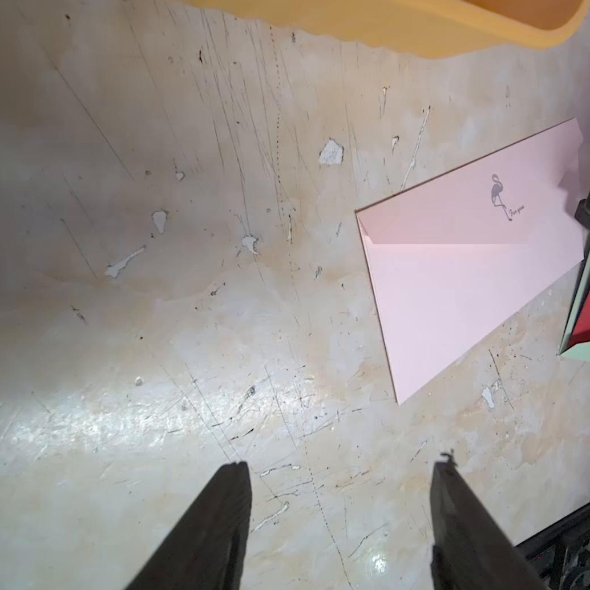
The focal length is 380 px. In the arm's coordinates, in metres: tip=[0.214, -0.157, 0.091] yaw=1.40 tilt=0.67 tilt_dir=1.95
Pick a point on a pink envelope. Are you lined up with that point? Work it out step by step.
Pink envelope: at (496, 245)
Going straight down, the gripper lands at: (221, 374)
Offset right in the image ≈ 0.189 m
Offset up in the image ≈ 0.043 m
Image right, in the arm's axes = (cos(yaw), sin(yaw)) = (cos(1.40), sin(1.40)) = (0.170, 0.985)
Image up, in the arm's axes = (-sin(yaw), cos(yaw)) = (-0.985, 0.170)
Move = offset right * image right + offset up * image up = 0.189 * (0.170, 0.985) + 0.043 * (-0.985, 0.170) = (-0.010, 0.193) m
Target = tip + move = (0.214, -0.157) + (-0.010, 0.193) = (0.204, 0.036) m
Length of the move = sqrt((-0.010)^2 + 0.193^2) = 0.193 m
Lined up (within 0.02 m)? 0.193 >= 0.02, so no
